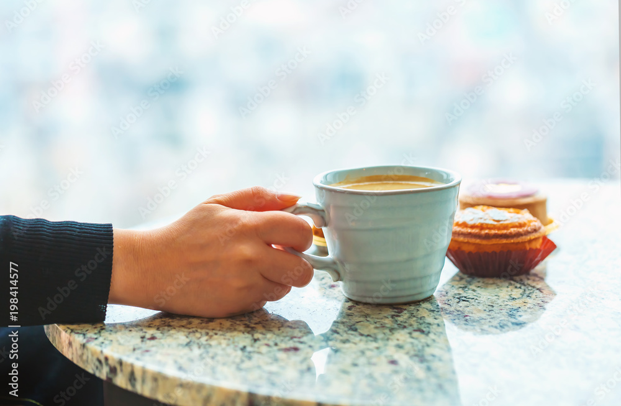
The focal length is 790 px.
<question>Please report the distance between the lens and the white ceramic cup.</question>
<answer>The depth is 50.1 cm.</answer>
<question>How far off is pixel column 194, row 244 from whoever took this picture?</question>
<answer>Pixel column 194, row 244 sits about 49.9 cm away.</answer>
<question>Need depth of the red paper muffin wrapper from the camera.</question>
<answer>Around 56.4 cm.</answer>
<question>depth of pixel column 15, row 299</question>
<answer>48.2 cm or so.</answer>
<question>Is the muffin at column 497, row 242 in excess of 20 cm from the lens?</question>
<answer>yes</answer>
<question>please estimate depth for pixel column 372, row 307</question>
<answer>I'd say 51.9 cm.</answer>
